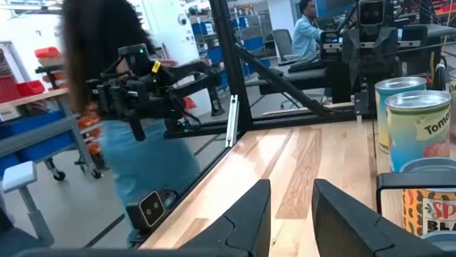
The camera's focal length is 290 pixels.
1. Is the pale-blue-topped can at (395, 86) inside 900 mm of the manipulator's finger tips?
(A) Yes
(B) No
A
